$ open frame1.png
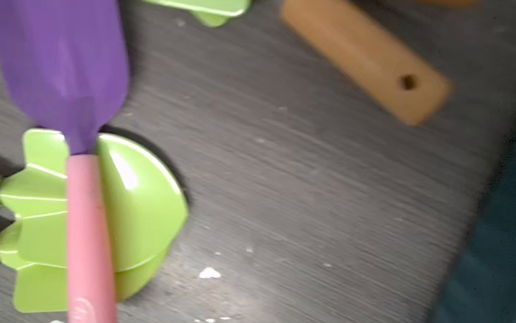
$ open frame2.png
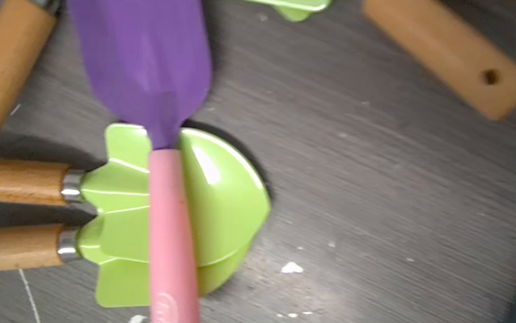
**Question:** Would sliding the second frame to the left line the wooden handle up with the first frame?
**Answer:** Yes.

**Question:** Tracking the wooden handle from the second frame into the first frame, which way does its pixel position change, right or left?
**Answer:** Left.

